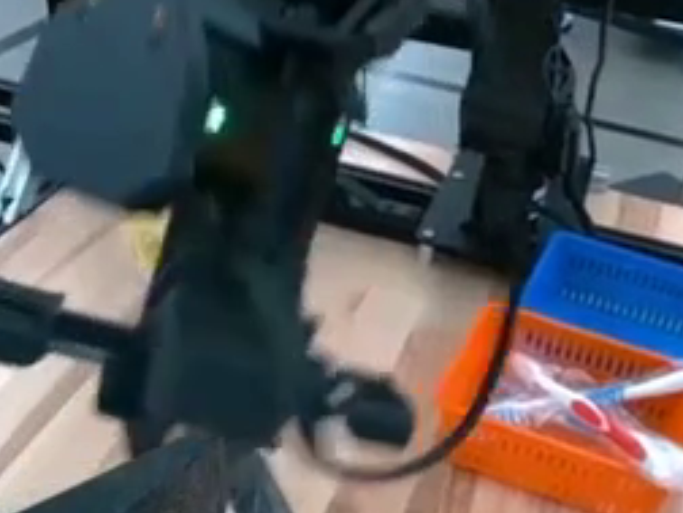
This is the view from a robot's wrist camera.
- Camera distance of the spot at pixel (x=313, y=470) (cm)? A rough figure will do.
- about 53 cm
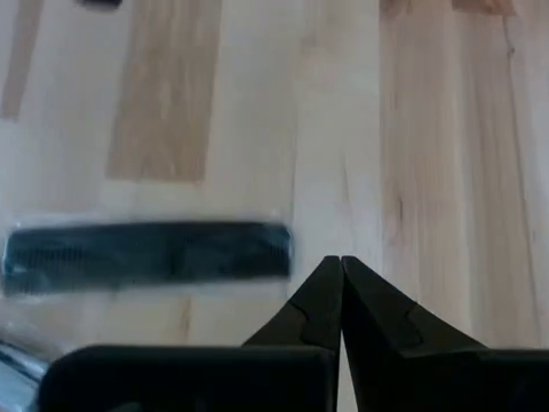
- Camera distance of the spot at pixel (x=415, y=155) (cm)? A rough figure will do.
- about 18 cm
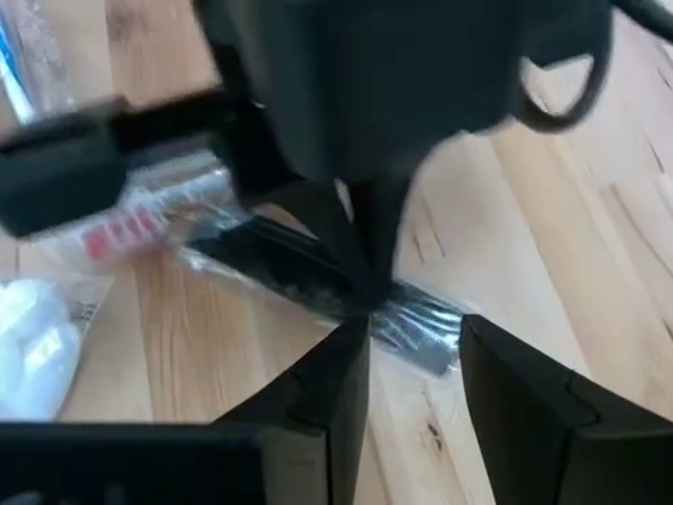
- Camera distance of the spot at pixel (x=108, y=38) (cm)? A rough figure will do.
- about 24 cm
